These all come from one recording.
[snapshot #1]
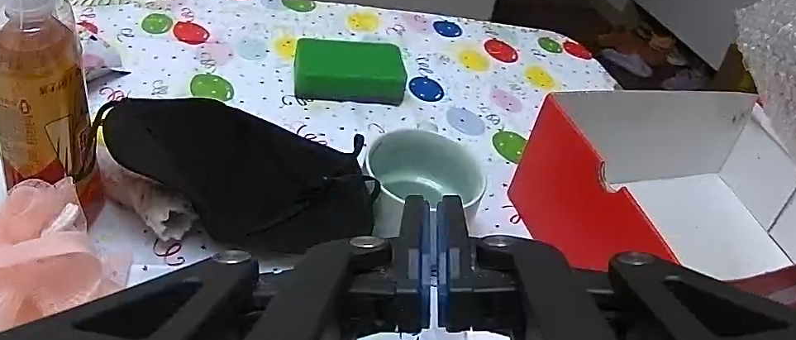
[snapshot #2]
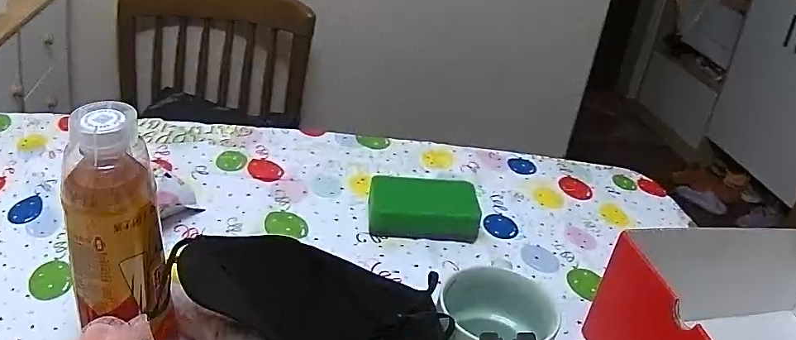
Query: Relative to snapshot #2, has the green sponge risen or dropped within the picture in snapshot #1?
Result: risen
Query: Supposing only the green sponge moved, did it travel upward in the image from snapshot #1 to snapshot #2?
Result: no
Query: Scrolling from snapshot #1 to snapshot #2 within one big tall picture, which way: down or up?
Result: up
